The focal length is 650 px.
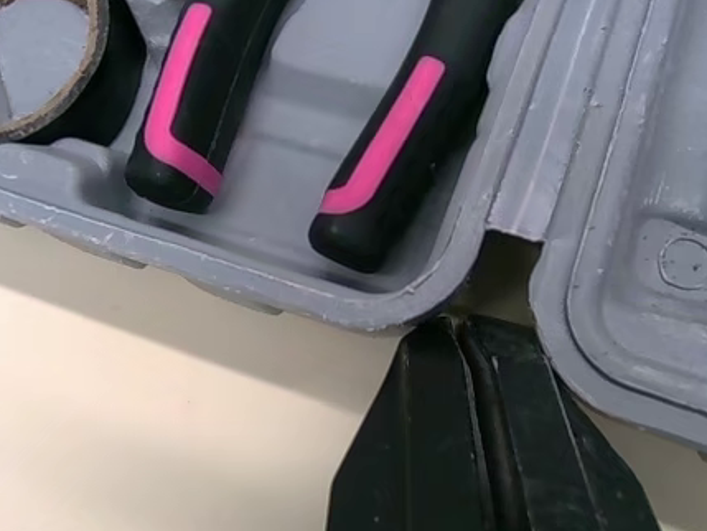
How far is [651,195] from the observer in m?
0.095

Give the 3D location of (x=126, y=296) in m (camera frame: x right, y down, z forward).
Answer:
(-0.040, 0.005, 0.117)

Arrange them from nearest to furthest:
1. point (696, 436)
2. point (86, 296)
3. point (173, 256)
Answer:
1. point (696, 436)
2. point (173, 256)
3. point (86, 296)

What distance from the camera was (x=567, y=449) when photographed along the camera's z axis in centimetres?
6.7

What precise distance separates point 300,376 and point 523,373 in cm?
3.9

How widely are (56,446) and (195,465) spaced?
2.5 centimetres

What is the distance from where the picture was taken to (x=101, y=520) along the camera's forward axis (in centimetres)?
10.5

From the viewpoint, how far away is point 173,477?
0.105 meters

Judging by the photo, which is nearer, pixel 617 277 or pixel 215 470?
pixel 617 277

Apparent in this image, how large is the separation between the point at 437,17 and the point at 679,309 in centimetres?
5.6

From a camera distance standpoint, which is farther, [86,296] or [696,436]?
[86,296]

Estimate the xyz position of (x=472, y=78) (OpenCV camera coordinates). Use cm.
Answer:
(1.7, -2.7, 9.4)

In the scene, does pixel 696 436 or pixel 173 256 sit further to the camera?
pixel 173 256

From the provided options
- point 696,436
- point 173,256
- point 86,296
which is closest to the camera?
point 696,436

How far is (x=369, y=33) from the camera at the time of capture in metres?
0.113

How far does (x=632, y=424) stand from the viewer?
71 millimetres

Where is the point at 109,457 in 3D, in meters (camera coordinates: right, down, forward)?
(-0.040, 0.031, 0.108)

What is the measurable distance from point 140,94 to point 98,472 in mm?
66

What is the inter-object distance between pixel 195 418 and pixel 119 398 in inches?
0.56

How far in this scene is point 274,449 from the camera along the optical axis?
0.103m

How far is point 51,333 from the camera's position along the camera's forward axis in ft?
0.385

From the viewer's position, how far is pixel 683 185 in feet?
0.311

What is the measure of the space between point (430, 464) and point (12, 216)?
72 mm
